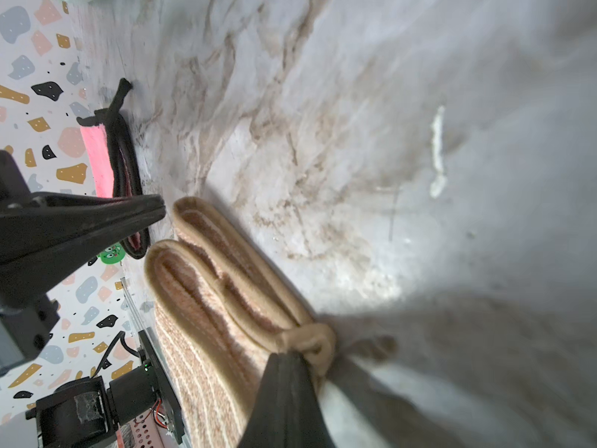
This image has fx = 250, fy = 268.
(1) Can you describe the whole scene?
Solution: A dark gripper reaches toward a folded beige cloth on a grey and white marbled surface. Near the surface's edge is a folded pink and black item. Beyond the edge there is a speckled terrazzo pattern and some black equipment with wires.
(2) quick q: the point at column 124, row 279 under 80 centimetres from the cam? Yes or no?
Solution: yes
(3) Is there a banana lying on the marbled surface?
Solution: No, there isn't.
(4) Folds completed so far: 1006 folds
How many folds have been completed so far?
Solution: 1006 folds
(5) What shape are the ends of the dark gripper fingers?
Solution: They are narrow and taper toward their tips.
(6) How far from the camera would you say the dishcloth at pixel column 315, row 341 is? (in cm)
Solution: 8.8 centimetres from the camera.
